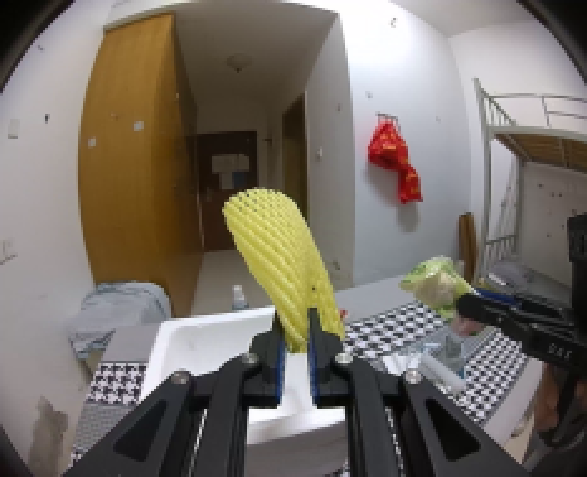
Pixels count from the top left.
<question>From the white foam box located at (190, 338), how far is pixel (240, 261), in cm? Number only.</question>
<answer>306.9</answer>
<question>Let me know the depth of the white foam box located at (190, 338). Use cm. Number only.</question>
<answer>24.3</answer>
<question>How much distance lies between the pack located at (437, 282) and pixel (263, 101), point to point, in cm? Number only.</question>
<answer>409.2</answer>
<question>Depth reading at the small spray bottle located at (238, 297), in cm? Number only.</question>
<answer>41.9</answer>
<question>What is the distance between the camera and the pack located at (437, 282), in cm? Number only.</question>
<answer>14.7</answer>
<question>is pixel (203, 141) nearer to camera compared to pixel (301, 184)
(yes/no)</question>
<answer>No</answer>
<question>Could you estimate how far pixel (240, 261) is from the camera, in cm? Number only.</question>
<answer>323.6</answer>
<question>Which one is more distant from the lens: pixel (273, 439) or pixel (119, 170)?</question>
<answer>pixel (119, 170)</answer>
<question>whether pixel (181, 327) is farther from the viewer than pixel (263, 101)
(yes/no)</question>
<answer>No</answer>
